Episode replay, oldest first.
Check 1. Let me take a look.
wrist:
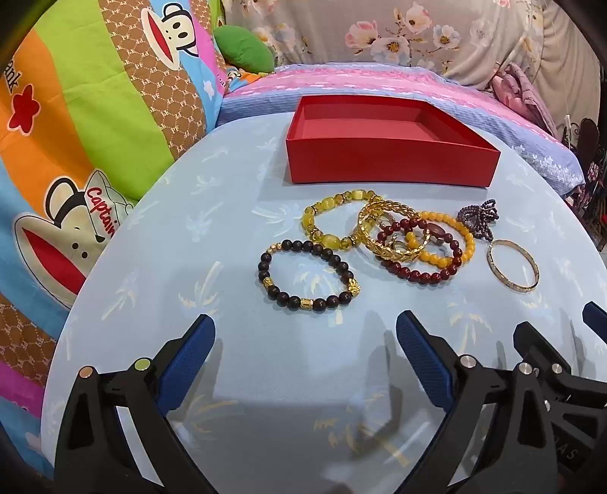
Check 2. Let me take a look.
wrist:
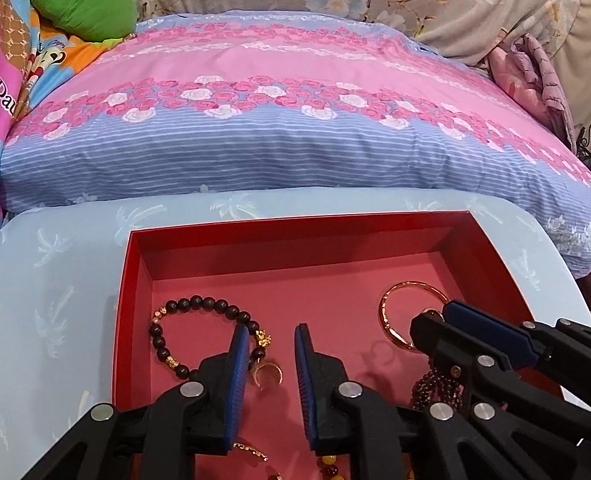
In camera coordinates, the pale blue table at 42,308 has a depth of 6 inches.
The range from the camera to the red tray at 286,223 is 7 inches.
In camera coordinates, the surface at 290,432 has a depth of 5 inches.
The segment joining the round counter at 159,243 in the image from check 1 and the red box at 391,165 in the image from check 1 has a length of 9 inches.
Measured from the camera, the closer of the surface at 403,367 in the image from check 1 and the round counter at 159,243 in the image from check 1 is the surface at 403,367 in the image from check 1.
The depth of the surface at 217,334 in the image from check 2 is 7 inches.
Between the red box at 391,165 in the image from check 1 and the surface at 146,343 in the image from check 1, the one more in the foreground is the surface at 146,343 in the image from check 1.
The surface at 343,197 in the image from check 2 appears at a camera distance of 11 inches.
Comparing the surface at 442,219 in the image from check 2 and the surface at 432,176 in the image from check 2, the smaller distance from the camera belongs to the surface at 442,219 in the image from check 2.
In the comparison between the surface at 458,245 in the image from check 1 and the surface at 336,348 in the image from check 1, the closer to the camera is the surface at 336,348 in the image from check 1.
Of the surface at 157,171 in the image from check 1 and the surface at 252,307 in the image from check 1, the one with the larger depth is the surface at 157,171 in the image from check 1.
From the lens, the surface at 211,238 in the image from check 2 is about 7 inches away.
